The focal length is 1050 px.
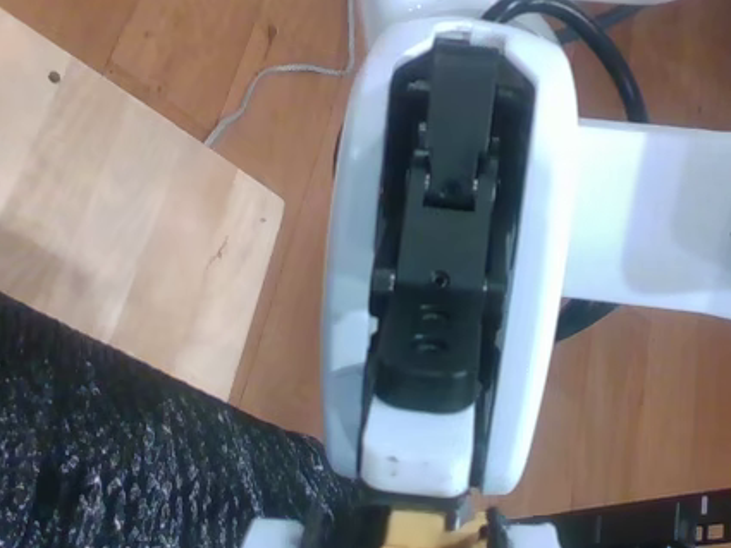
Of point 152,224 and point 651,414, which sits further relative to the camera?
point 651,414

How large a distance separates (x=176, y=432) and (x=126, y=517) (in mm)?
50

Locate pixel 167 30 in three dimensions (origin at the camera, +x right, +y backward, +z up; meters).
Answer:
(-0.308, -1.676, 0.380)

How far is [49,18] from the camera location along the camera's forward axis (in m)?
1.541

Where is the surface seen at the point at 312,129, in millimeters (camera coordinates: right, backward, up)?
(-91, -1822, 248)

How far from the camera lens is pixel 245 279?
0.711 m

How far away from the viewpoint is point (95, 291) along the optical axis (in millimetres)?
636

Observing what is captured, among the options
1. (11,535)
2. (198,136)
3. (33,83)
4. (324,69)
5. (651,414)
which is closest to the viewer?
(11,535)

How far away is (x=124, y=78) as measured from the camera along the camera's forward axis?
5.251ft

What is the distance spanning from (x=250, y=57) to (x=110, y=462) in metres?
1.348

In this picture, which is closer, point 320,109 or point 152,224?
point 152,224

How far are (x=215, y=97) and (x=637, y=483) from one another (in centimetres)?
111.8

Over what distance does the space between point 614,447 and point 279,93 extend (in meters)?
0.948

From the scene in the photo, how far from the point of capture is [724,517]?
1.749 feet

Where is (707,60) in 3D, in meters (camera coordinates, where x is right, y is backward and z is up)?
(0.878, -2.694, 0.546)

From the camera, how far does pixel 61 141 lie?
0.643 meters

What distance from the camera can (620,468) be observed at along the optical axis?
6.736 ft

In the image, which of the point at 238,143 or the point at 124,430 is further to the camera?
the point at 238,143

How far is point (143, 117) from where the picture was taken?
68.5 centimetres

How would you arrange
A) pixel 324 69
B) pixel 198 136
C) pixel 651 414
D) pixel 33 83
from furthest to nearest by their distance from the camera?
1. pixel 651 414
2. pixel 324 69
3. pixel 198 136
4. pixel 33 83

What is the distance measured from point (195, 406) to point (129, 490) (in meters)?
0.062

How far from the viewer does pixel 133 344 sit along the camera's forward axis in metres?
0.645

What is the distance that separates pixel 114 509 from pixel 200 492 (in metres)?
0.047
